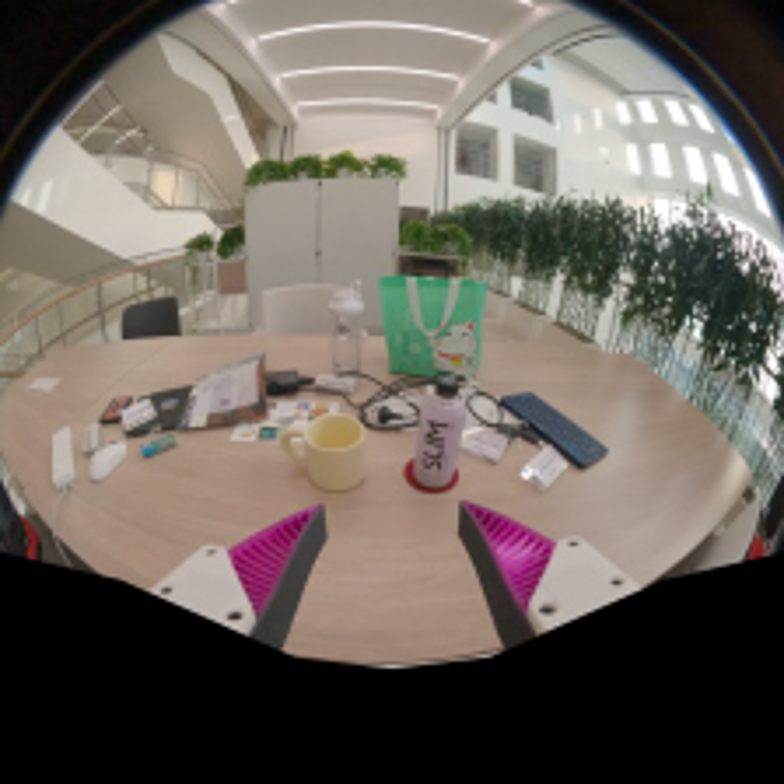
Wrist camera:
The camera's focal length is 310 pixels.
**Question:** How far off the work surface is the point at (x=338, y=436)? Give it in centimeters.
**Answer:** ~4.7 centimeters

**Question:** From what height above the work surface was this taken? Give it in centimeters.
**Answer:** ~35.1 centimeters

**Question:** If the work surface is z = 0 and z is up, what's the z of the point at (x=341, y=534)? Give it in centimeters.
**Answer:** ~0.0 centimeters

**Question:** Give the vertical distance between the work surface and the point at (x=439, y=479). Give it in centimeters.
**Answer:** ~2.4 centimeters

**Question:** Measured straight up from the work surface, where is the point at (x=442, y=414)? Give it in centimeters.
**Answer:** ~13.5 centimeters

